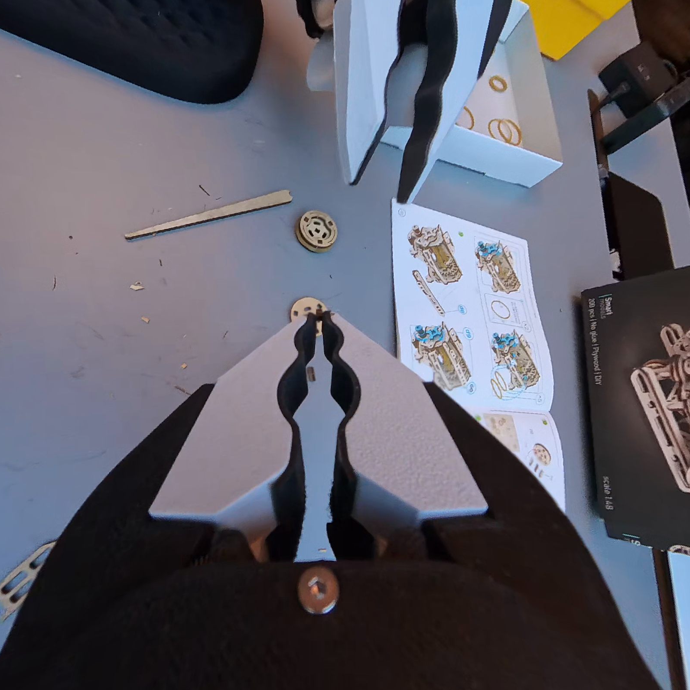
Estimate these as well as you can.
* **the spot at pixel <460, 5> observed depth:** 15.6 cm
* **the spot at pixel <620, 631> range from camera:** 5.2 cm
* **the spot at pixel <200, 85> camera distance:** 21.2 cm
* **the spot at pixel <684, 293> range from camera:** 27.3 cm
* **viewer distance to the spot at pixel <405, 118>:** 18.7 cm
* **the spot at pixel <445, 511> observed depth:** 6.6 cm
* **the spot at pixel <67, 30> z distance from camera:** 18.2 cm
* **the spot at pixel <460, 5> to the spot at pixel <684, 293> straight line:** 25.4 cm
